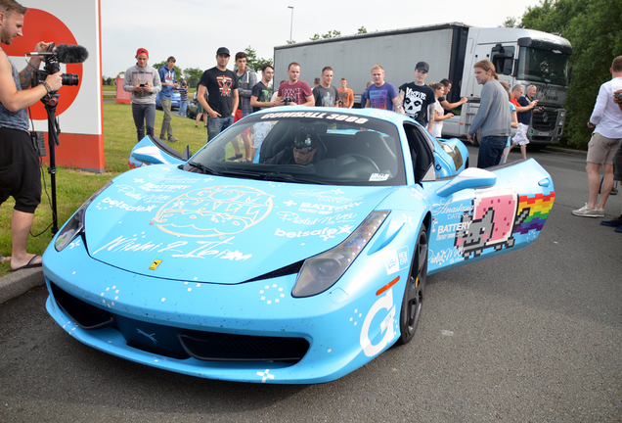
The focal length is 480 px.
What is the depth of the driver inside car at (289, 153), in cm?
337.1
